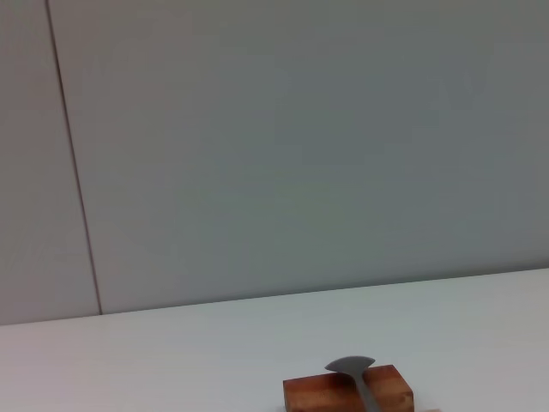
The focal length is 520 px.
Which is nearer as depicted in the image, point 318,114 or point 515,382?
point 515,382

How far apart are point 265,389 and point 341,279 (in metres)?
0.174

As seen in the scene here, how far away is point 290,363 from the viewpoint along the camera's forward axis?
0.334 meters

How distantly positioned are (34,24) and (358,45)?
0.819 feet

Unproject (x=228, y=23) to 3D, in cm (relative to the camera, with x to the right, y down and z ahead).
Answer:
(-3.1, -14.4, 41.0)

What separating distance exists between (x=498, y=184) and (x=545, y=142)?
5.0cm

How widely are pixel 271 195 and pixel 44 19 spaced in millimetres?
222

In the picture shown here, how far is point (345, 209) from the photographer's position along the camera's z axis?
1.467ft

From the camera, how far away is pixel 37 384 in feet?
1.129

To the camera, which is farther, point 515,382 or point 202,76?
point 202,76

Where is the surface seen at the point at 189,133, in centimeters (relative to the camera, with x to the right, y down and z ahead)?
(-6.5, -6.1, 42.9)

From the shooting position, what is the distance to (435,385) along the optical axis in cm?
29.1

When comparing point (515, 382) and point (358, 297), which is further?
point (358, 297)

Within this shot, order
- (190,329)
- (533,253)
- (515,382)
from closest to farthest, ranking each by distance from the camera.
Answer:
(515,382)
(190,329)
(533,253)

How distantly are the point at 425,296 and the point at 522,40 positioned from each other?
21.8cm

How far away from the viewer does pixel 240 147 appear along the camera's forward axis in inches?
17.03

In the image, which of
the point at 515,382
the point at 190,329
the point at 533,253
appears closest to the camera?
the point at 515,382

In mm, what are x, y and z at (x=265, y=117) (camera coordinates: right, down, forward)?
(-3, -75, 427)

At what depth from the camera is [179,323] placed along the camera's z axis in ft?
1.383

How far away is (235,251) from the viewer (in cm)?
45.3

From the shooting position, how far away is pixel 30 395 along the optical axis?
0.332 metres

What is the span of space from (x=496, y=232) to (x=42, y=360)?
0.378 meters

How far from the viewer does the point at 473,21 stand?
415 mm
